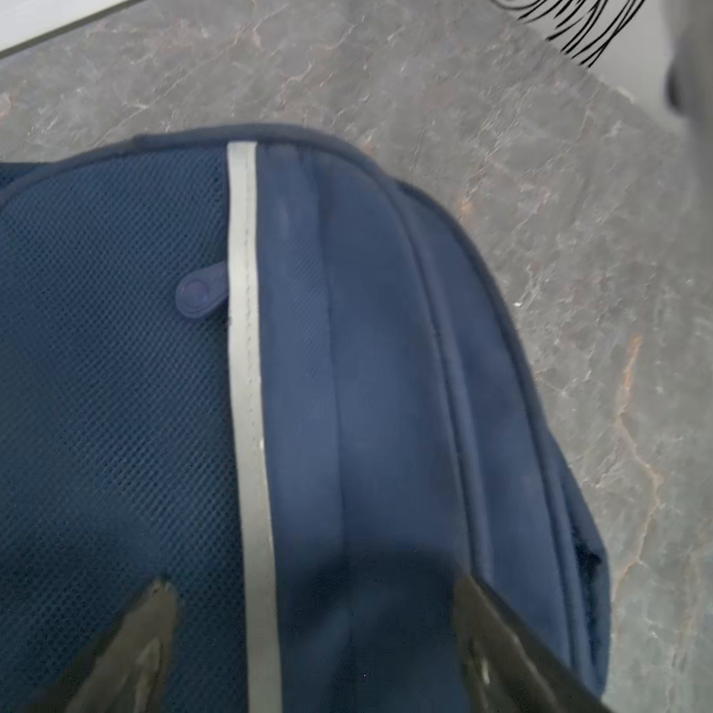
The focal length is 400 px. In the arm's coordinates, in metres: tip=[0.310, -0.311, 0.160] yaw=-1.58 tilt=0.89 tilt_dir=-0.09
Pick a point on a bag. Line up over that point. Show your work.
Bag: at (95, 402)
Going straight down, the gripper lands at: (308, 589)
Offset right in the image ≈ -0.066 m
Offset up in the image ≈ 0.049 m
Image right, in the arm's axes = (cos(yaw), sin(yaw)) = (cos(-1.58), sin(-1.58)) = (-0.009, -1.000)
Image up, in the arm's axes = (-sin(yaw), cos(yaw)) = (1.000, -0.009)
Move = offset right × image right + offset up × image up = -0.066 × (-0.009, -1.000) + 0.049 × (1.000, -0.009) = (0.050, 0.066) m
Goal = tip + move = (0.310, -0.311) + (0.050, 0.066) = (0.360, -0.245) m
Distance to move = √(0.050² + 0.066²) = 0.083 m
Already lined up (within 0.02 m)? 0.083 ≥ 0.02, so no
